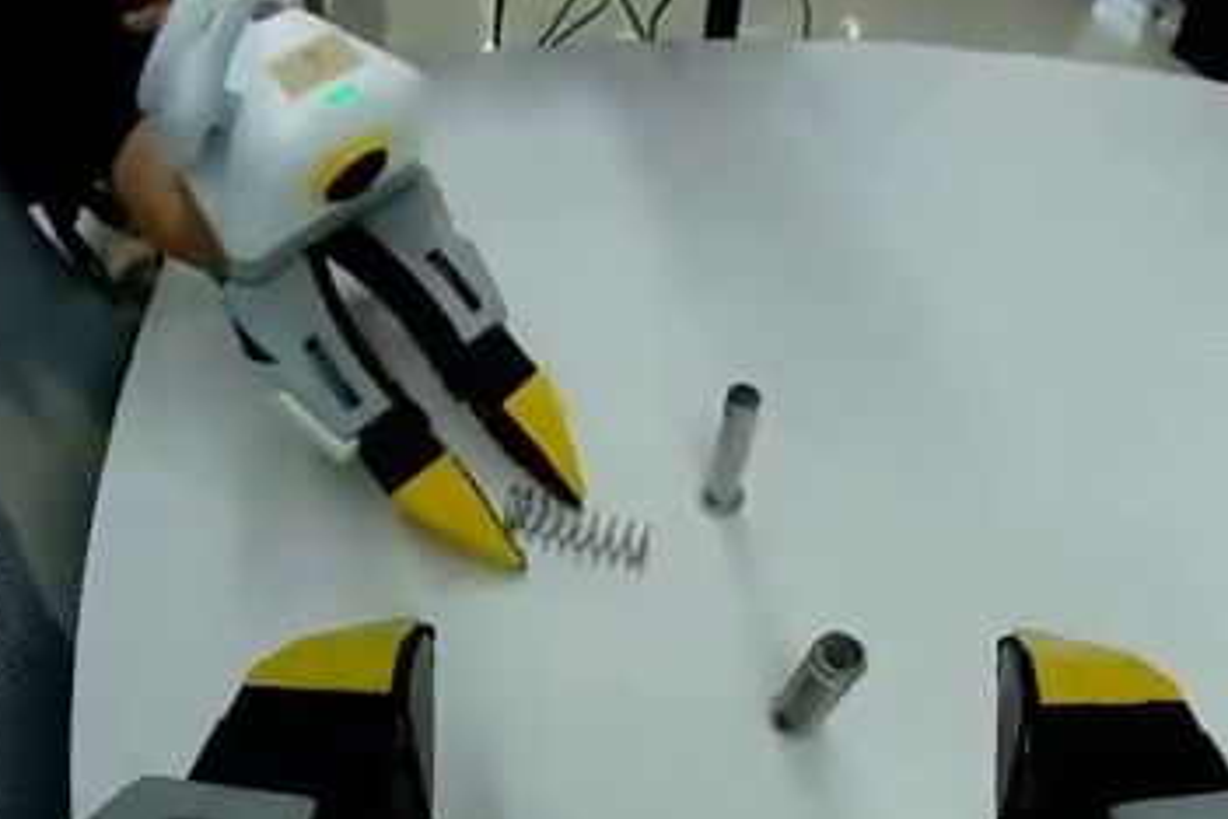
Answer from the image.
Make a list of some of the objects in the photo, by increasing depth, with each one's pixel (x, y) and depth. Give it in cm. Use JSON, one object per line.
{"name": "metal cylinder", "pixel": [834, 663], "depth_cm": 18.1}
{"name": "metal spring", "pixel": [614, 540], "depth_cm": 25.3}
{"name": "metal cylinder", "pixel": [722, 491], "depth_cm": 26.2}

